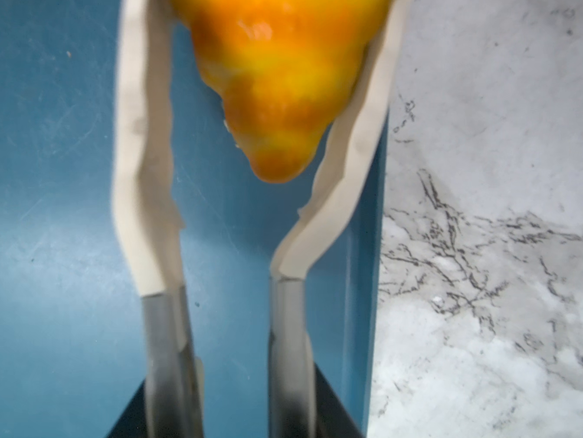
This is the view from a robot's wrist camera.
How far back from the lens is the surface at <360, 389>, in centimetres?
I'd say 16.3 centimetres.

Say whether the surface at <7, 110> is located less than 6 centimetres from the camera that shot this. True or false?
false

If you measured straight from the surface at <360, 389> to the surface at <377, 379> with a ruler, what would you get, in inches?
It's about 0.8 inches.

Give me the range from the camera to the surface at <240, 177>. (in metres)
About 0.124 metres from the camera.

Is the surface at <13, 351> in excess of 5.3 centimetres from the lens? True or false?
true

